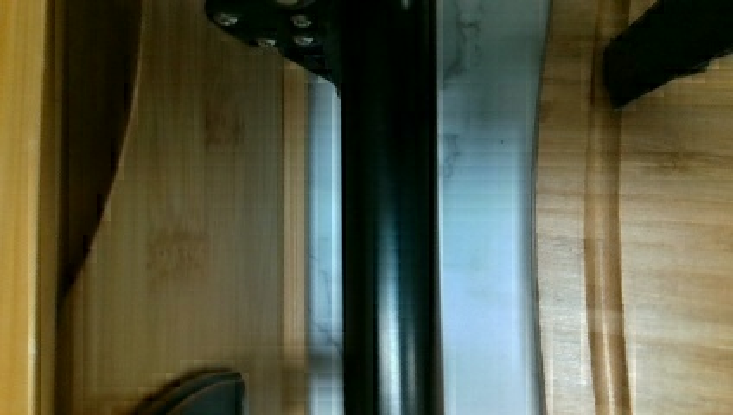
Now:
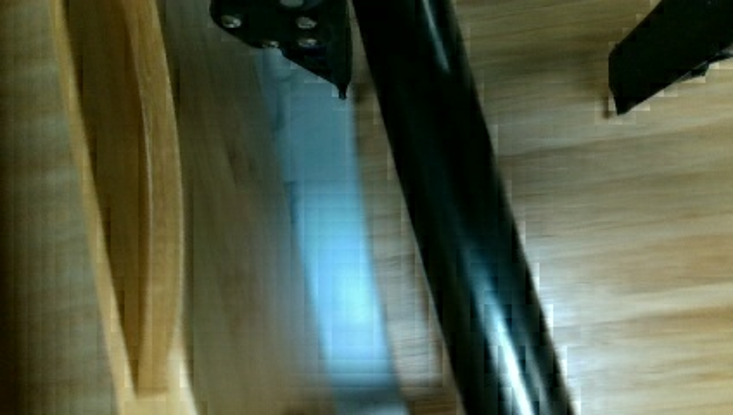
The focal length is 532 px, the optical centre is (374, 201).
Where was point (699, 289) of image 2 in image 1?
out of view
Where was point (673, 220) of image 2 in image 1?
out of view
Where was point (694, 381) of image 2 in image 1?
out of view
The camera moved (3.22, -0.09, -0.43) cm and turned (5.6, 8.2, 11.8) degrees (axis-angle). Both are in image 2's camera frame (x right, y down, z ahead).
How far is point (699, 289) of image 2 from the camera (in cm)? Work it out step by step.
Same point in image 1: out of view, so can't triangulate
Depth by eye ≈ 17.5 cm
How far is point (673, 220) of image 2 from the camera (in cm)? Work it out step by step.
Same point in image 1: out of view, so can't triangulate
Depth by eye ≈ 17.9 cm
